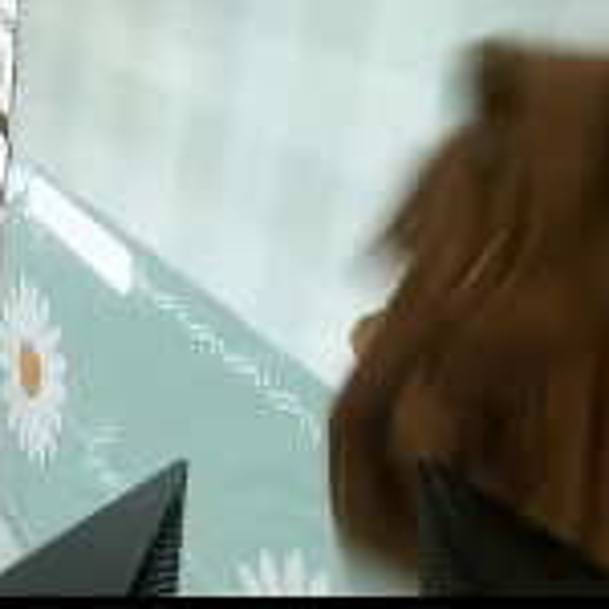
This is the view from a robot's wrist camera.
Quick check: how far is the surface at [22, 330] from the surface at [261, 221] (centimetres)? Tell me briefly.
roughly 30.5 centimeters
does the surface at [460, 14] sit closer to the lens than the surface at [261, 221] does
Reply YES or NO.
YES
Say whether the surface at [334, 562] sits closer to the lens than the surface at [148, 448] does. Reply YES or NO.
YES
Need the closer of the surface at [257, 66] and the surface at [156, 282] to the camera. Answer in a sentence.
The surface at [257, 66] is nearer the lens.
